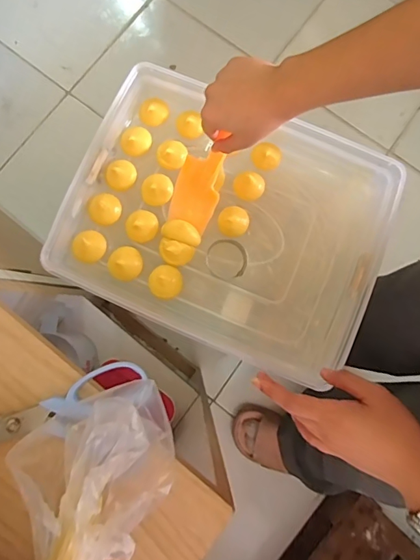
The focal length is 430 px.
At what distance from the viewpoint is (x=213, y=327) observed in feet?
1.806

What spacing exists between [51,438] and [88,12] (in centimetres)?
117.0

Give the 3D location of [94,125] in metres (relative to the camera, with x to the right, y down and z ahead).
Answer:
(-0.315, -0.422, 1.101)

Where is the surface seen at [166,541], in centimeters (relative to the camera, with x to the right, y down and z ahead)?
(-3.6, 20.1, 37.2)

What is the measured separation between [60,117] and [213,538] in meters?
1.035

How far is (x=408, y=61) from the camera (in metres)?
0.315

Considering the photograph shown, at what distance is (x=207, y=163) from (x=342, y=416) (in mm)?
300

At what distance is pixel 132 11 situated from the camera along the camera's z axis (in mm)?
1121

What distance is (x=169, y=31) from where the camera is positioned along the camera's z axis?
1068 millimetres

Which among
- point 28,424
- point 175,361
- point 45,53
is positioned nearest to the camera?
point 28,424

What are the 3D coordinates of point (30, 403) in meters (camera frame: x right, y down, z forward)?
(-0.147, 0.098, 0.362)

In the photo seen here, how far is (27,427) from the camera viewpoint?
35.1cm

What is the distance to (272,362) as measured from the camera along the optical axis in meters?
0.557

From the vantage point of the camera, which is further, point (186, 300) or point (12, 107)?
point (12, 107)

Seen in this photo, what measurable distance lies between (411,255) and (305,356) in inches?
25.93

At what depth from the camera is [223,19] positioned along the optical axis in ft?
3.931

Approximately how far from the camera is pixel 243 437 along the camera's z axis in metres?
1.047

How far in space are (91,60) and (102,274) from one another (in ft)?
2.760

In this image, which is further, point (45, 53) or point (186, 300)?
point (45, 53)

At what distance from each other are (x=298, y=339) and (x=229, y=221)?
170mm

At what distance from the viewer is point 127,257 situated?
0.533 metres

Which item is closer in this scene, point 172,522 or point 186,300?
point 172,522

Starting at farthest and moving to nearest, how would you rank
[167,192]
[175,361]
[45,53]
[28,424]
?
1. [45,53]
2. [175,361]
3. [167,192]
4. [28,424]
